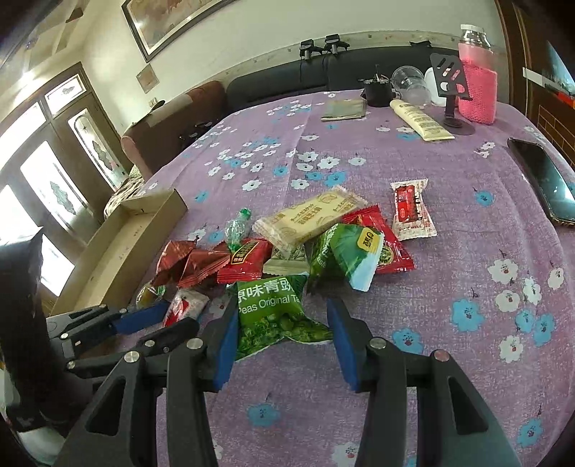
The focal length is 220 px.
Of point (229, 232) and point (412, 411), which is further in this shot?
point (229, 232)

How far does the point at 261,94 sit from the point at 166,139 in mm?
721

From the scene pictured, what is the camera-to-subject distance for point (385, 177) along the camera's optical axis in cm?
20.8

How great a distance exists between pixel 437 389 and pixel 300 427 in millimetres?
86

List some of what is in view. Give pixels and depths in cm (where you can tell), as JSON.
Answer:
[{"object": "pink bottle", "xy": [476, 83]}, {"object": "phone", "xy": [546, 180]}, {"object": "green pea packet", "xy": [277, 311], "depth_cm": 10.7}, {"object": "cream biscuit packet", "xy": [309, 219], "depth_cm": 17.2}]

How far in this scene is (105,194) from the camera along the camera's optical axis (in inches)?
88.15

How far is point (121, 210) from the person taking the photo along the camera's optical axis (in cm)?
35.2

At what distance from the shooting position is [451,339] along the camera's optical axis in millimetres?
98

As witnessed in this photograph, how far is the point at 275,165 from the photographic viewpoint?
288mm

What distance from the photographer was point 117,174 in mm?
2407

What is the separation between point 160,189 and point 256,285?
38.7cm

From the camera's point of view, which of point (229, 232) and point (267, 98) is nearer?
point (229, 232)

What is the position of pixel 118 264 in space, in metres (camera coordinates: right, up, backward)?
(-0.256, -0.033, -0.263)

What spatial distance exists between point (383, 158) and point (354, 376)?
9.49 inches

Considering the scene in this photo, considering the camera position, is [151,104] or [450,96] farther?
[151,104]

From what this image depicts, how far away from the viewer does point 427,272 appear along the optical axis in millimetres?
132

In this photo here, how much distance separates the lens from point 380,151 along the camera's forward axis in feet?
0.792

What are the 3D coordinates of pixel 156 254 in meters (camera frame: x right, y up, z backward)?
(-0.167, -0.015, -0.249)
